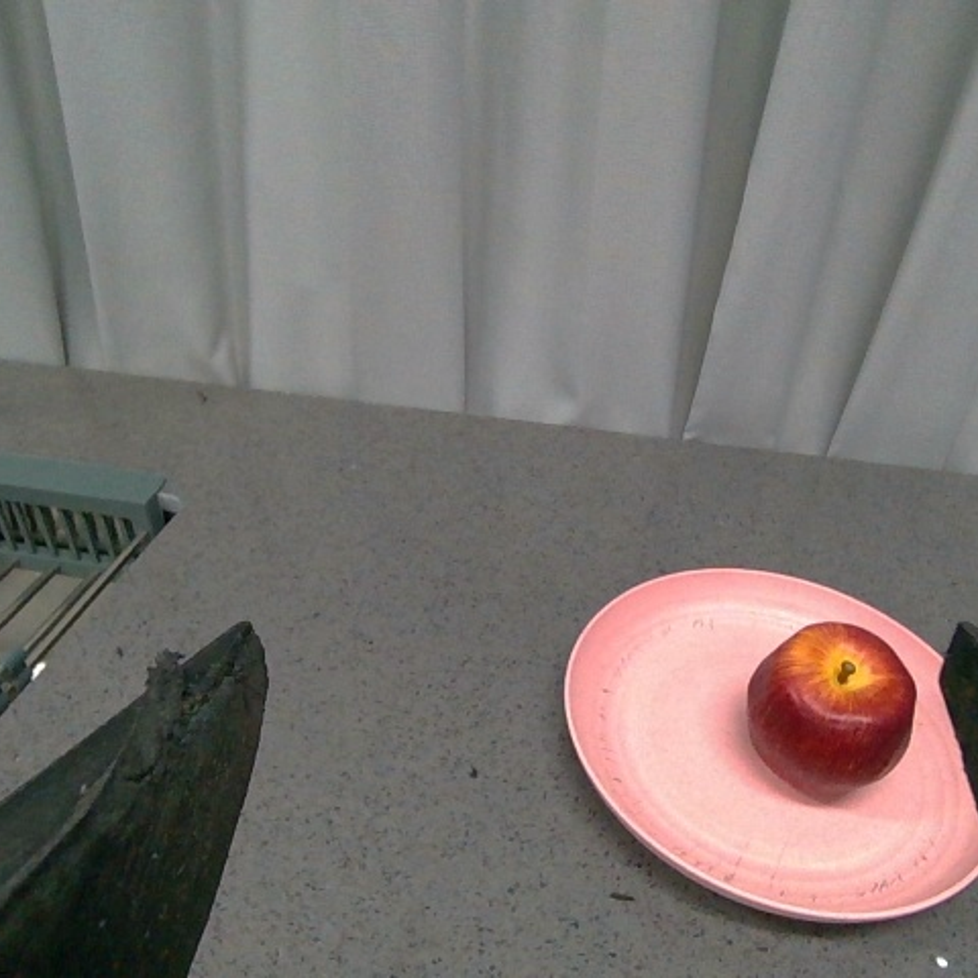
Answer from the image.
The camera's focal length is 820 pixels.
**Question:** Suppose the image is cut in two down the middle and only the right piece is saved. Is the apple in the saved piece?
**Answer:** yes

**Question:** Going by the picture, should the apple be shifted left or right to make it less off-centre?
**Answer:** left

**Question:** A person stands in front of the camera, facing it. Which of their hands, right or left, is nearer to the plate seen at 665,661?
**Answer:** left

